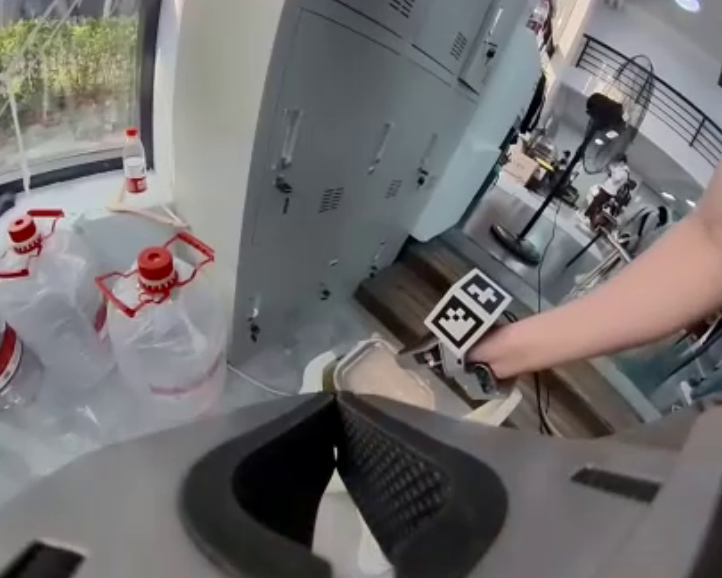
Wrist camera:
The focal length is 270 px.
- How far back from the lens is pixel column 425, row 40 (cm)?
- 43.9 centimetres
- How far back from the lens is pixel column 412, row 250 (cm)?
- 135.9 centimetres
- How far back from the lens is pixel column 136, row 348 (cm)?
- 38.6 centimetres
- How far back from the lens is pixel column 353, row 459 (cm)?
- 9.3 centimetres
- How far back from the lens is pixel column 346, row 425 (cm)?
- 9.6 centimetres
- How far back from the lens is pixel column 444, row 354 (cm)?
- 35.1 centimetres
